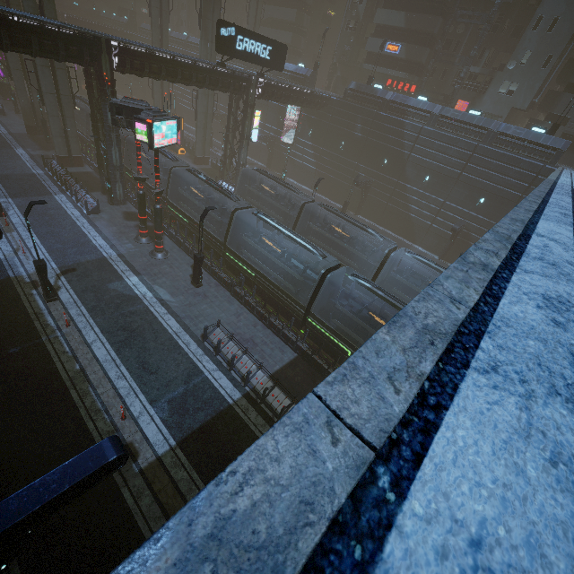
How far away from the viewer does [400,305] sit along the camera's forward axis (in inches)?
575

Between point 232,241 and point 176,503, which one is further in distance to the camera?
point 232,241

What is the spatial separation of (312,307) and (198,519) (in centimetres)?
1659

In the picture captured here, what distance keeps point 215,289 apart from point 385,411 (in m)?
19.8

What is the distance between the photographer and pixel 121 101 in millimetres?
16938

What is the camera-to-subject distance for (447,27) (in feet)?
116

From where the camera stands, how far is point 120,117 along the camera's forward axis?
17.3m

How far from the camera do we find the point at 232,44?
2278cm

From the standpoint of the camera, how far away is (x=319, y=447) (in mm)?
871

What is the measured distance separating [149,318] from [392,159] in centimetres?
3236

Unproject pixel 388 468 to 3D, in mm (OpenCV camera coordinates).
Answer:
(325, 580, 916)

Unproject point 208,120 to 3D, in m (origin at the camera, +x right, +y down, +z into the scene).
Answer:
(-10.28, -21.79, 37.59)

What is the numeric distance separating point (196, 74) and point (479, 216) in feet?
100

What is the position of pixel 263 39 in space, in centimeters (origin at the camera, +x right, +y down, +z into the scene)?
(-201, -2094, 2433)

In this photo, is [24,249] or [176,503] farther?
[24,249]

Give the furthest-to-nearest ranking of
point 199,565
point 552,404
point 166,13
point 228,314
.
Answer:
point 166,13
point 228,314
point 552,404
point 199,565

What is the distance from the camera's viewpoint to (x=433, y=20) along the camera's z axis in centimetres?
3534

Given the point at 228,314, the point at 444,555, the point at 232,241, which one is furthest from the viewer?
the point at 232,241

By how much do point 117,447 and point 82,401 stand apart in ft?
23.3

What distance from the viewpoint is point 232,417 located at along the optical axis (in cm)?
1326

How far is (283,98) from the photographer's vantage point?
3194 centimetres

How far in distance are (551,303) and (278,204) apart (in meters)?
25.0

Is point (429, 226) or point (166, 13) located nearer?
point (429, 226)
